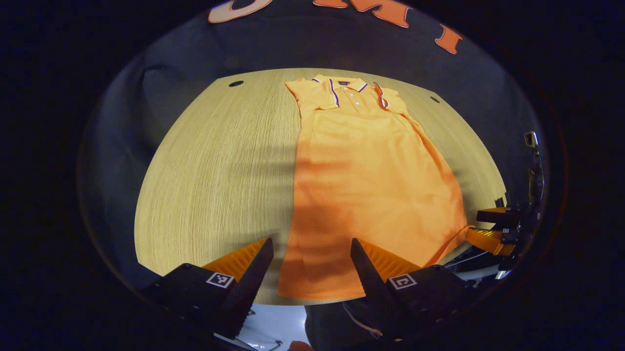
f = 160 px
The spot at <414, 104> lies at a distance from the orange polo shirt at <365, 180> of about 17.0 inches.
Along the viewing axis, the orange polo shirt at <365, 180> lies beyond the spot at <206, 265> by 5.8 inches.
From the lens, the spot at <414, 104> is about 15.5 inches away.
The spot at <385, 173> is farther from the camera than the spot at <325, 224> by 1.7 inches.
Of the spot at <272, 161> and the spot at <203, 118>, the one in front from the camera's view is the spot at <272, 161>.
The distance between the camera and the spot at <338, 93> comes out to 14.1 inches.
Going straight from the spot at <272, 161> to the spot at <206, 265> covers 7.7 inches.
